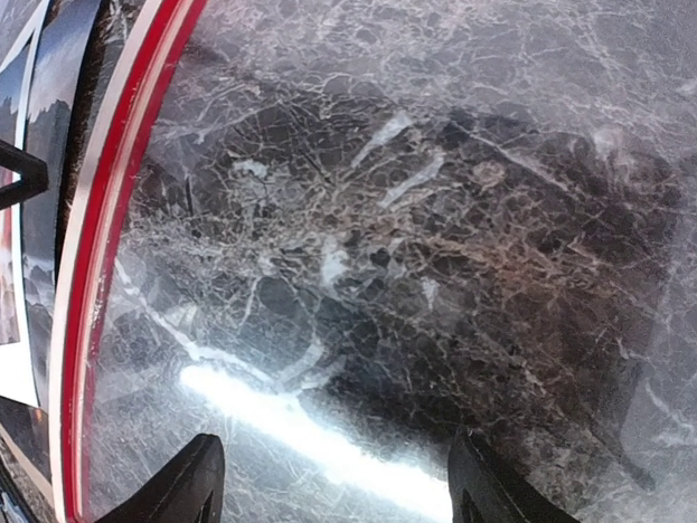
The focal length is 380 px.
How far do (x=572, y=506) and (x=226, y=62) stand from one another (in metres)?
0.201

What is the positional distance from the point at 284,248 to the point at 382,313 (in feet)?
0.126

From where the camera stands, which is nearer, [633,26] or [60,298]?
[633,26]

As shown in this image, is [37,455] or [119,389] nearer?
[119,389]

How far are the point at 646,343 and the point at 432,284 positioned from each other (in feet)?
0.211

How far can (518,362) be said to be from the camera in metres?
0.095

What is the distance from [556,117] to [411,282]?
2.48 inches

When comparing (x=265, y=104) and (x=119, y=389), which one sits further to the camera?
(x=119, y=389)

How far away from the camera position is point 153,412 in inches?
6.01

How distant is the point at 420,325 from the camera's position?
0.106 metres

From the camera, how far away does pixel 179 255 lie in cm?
14.4

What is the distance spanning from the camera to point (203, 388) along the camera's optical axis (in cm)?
13.9

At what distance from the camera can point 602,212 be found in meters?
0.086

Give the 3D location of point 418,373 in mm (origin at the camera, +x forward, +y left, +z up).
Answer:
(106, -20, -32)

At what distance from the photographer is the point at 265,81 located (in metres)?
0.128

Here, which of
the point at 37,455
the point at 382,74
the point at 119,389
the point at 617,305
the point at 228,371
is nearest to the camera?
the point at 617,305

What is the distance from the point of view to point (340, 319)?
0.116 metres

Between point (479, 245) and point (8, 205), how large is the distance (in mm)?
209

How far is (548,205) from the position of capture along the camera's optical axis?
9.3cm

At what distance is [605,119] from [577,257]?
0.040 meters

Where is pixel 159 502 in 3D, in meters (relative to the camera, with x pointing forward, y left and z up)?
(0.059, 0.037, -0.048)

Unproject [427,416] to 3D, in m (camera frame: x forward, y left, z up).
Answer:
(0.105, -0.024, -0.045)

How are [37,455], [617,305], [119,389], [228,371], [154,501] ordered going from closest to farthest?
[154,501], [617,305], [228,371], [119,389], [37,455]
